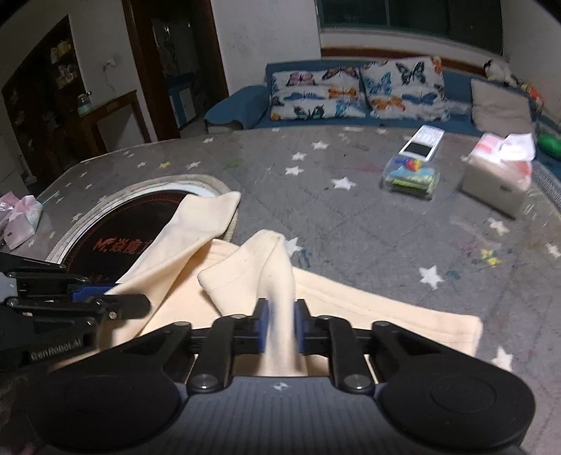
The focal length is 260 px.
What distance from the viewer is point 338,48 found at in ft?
5.20

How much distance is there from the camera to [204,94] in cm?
311.3

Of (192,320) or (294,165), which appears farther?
(294,165)

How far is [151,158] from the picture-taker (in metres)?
0.48

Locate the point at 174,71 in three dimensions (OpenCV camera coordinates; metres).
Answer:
(-1.527, -2.472, 2.932)

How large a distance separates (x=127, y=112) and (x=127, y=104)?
0.17 m

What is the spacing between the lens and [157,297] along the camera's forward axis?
0.19m

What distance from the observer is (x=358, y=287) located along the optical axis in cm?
19.3

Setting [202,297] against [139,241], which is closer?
[202,297]

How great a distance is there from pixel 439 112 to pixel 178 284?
6.215ft

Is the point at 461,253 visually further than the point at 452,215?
No

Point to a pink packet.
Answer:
(21,217)

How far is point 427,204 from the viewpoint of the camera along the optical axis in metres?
0.26

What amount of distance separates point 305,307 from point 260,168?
0.27m

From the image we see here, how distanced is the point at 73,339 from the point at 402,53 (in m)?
2.41

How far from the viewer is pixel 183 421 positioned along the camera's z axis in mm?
41

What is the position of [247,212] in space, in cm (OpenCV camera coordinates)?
(-3.6, -3.4, 28.4)

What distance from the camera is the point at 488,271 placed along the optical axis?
7.04 inches
